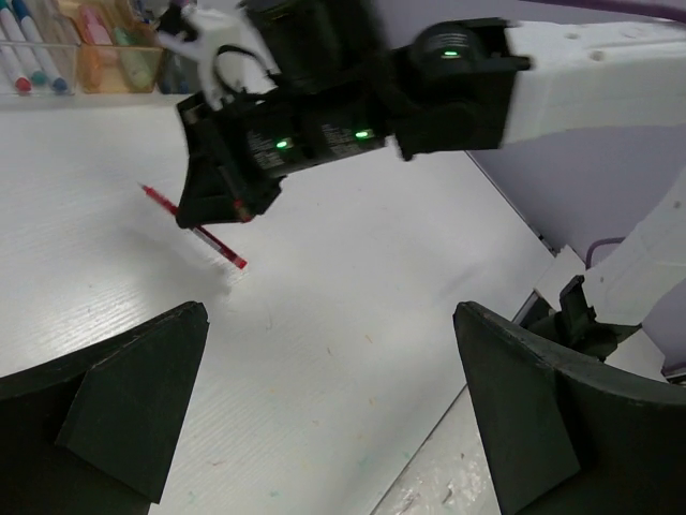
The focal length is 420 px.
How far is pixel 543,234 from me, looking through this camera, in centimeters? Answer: 82.3 cm
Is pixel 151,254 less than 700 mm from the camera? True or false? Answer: true
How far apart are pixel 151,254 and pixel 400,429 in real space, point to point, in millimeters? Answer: 300 mm
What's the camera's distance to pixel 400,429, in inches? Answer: 17.0 in
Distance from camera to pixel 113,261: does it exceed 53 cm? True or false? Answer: false
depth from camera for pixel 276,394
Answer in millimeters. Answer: 385 mm
